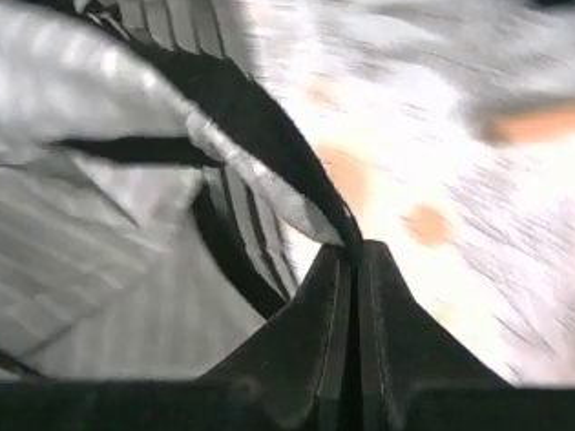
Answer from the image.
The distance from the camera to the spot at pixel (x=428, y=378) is 3.1 inches.
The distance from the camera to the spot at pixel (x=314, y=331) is 3.7 inches.
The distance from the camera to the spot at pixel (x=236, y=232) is 10.9 inches.
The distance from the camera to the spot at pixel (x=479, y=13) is 13.1 inches.
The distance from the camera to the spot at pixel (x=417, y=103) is 13.0 inches.
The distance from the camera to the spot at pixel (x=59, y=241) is 10.4 inches.
